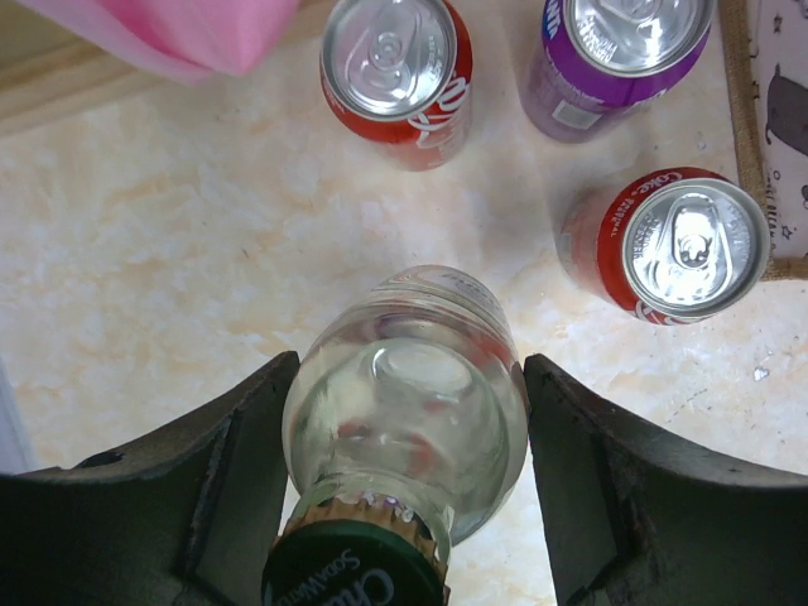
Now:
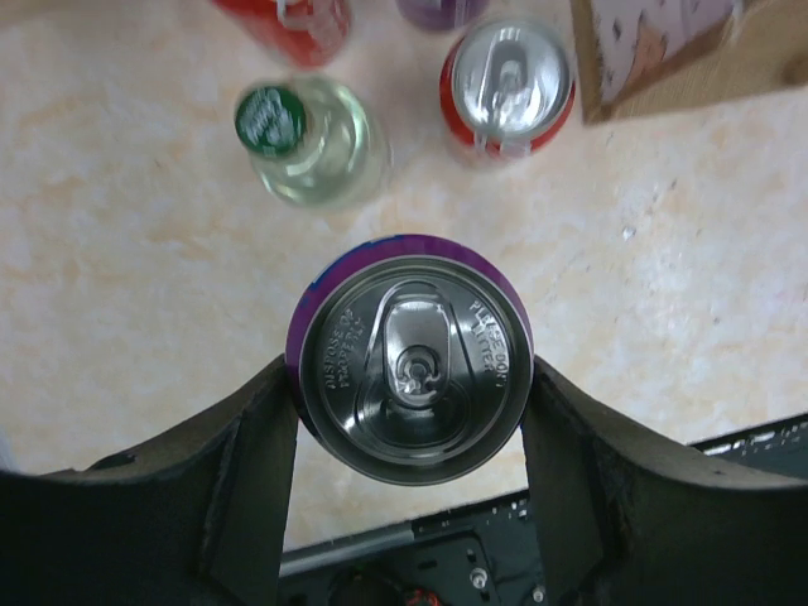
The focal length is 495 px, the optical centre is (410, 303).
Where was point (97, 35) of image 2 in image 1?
[197, 116]
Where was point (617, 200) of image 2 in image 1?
[752, 336]
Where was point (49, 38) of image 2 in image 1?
[148, 116]
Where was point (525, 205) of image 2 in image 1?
[645, 332]
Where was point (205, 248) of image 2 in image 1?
[286, 344]
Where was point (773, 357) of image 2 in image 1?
out of view
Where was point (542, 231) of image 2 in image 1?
[661, 362]
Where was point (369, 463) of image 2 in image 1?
moved
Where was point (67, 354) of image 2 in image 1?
[130, 438]
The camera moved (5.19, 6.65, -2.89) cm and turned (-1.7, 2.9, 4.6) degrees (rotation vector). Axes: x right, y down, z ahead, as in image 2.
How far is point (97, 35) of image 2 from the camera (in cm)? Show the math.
Same point in image 1: (197, 116)
Lens distortion: small
Corrected for the turn = (197, 116) rotated by (1.7, -2.9, -4.6) degrees = (148, 114)
Parallax in y = 114 - 35 = 79 px
Pixels from centre = 114 - 303 = -189 px
Depth = (focal length * move down - pixels from centre * move ahead) / parallax = (495 * 6.65 - (-189) * (-2.89)) / 79 = (3291.75 - 546.21) / 79 = 2745.54 / 79 = 34.8 cm
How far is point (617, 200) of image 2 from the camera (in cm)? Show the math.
Same point in image 1: (752, 336)
Lens distortion: small
Corrected for the turn = (752, 336) rotated by (1.7, -2.9, -4.6) degrees = (717, 295)
Parallax in x = 717 - 617 = 100 px
Pixels from centre = 717 - 410 = 307 px
Depth = (focal length * move right - pixels from centre * move ahead) / parallax = (495 * 5.19 - 307 * (-2.89)) / 100 = (2569.05 - (-887.23)) / 100 = 3456.28 / 100 = 34.6 cm
